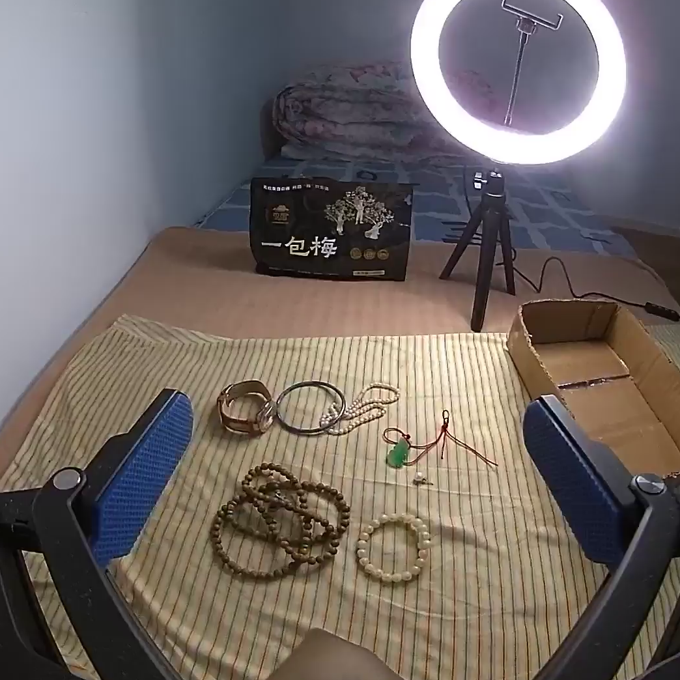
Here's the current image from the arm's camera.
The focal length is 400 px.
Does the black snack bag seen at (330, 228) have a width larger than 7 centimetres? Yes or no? Yes.
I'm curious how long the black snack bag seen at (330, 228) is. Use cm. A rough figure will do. Roughly 24 centimetres.
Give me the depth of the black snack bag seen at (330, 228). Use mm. Maybe 578 millimetres.
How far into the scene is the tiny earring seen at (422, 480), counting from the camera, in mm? It's 316 millimetres away.
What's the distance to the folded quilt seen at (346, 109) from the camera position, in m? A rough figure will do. About 1.17 metres.
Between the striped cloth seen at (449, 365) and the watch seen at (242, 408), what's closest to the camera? The watch is closer.
